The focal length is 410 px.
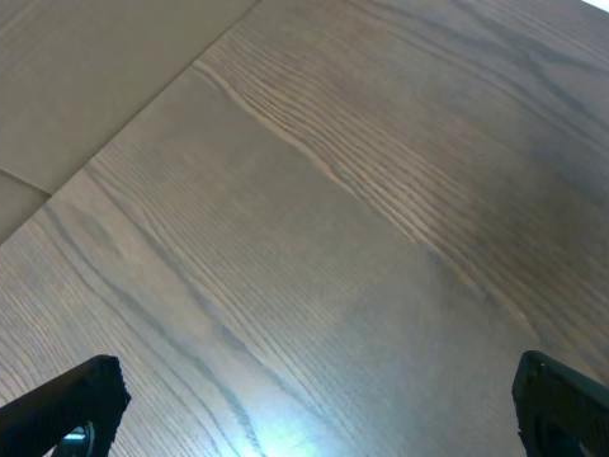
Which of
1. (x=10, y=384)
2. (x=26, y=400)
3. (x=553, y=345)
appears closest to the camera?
(x=26, y=400)

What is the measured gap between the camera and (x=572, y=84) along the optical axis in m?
0.438

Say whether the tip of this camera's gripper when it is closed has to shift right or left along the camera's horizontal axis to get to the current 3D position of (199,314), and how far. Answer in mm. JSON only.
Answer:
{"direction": "left", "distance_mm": 110}

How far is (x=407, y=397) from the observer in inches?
14.57

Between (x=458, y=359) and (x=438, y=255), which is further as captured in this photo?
(x=438, y=255)

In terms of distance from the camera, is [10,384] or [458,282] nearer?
[458,282]

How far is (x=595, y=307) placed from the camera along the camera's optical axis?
1.198 feet

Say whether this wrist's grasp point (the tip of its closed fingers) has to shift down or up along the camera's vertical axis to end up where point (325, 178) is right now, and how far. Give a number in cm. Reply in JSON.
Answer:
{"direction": "up", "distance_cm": 8.9}

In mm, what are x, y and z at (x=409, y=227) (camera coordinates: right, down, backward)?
(107, -1, -421)

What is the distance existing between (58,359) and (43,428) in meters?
0.445

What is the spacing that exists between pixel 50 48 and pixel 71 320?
28.8 cm

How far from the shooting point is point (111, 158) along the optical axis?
520mm

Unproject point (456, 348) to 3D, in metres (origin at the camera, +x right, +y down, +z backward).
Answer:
(0.139, 0.110, -0.376)

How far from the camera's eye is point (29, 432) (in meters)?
0.070

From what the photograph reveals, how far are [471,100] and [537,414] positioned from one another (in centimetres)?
43.6

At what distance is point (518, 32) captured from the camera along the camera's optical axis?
47.1 cm

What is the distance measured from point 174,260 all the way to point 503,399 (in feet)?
1.155

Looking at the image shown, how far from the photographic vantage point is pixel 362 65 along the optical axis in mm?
495

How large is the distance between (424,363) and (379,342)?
0.044 m

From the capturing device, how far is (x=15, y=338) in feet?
1.523

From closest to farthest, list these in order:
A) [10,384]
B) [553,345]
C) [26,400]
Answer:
[26,400]
[553,345]
[10,384]

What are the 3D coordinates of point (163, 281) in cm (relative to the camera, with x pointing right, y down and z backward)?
(-15.5, 5.8, -45.2)

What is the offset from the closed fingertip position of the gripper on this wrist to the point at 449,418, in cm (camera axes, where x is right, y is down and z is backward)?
(12.8, 13.3, -26.3)

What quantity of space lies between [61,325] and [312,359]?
28.6cm

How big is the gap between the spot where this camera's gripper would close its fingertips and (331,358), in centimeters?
31.2

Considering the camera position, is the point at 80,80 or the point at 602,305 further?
the point at 80,80

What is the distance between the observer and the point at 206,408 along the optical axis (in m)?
0.400
